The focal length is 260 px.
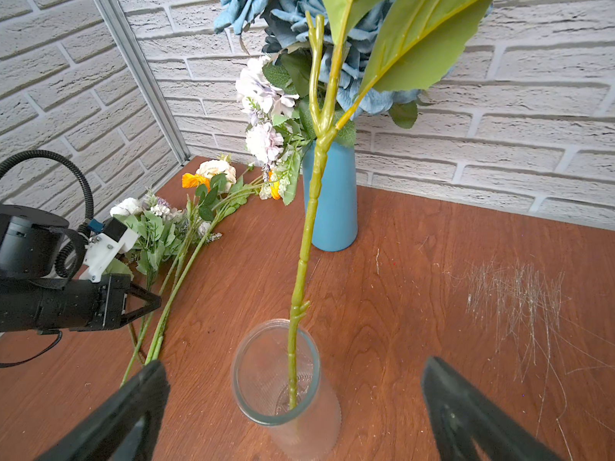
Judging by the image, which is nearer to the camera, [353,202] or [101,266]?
[101,266]

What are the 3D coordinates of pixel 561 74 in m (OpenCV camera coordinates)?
(0.356, -0.205, 0.381)

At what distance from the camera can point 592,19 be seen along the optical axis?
0.336 m

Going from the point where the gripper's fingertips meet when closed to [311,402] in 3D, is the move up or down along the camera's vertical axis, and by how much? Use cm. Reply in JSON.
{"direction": "down", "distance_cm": 6.4}

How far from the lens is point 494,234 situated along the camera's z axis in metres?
0.482

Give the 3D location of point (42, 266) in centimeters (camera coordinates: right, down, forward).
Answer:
(-27.4, 3.5, 25.4)

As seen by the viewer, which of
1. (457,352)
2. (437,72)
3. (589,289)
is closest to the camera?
(437,72)

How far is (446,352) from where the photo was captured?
0.369 m

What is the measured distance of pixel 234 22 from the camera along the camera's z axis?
0.596 ft

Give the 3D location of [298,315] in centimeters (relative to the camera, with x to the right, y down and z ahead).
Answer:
(-0.7, 5.8, 19.0)

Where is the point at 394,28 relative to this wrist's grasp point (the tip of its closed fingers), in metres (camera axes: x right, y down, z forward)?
(0.053, -0.151, 0.046)

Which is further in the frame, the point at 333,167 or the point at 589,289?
the point at 589,289

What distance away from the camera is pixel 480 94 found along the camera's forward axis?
43.2cm

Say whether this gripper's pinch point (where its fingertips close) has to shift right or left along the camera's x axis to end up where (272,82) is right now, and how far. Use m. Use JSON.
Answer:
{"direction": "left", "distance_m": 0.032}

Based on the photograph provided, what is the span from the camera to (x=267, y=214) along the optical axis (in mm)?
589

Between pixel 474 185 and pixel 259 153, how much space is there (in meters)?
0.458

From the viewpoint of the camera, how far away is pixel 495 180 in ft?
1.683

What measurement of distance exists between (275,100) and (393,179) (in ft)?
1.291

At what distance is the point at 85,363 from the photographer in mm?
414

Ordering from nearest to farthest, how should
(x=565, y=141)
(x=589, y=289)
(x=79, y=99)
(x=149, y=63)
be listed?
1. (x=589, y=289)
2. (x=565, y=141)
3. (x=79, y=99)
4. (x=149, y=63)

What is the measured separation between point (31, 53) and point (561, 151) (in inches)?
38.53

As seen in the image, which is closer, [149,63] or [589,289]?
[589,289]

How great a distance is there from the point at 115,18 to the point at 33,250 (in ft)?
2.015

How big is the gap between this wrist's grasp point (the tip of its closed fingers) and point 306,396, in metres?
0.107

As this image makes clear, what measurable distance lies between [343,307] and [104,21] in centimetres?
79.8

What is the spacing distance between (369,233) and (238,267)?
0.263m

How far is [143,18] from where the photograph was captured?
1.878 feet
